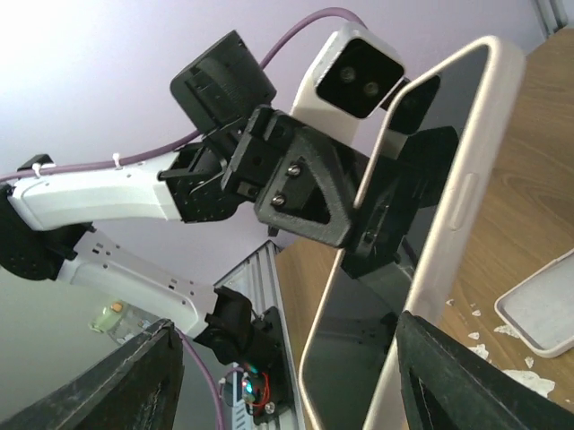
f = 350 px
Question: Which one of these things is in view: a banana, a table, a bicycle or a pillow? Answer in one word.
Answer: Table

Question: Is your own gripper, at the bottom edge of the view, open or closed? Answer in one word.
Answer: Open

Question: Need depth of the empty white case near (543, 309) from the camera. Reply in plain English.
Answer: That's 352 mm.

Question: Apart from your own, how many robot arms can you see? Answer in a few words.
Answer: One robot arm

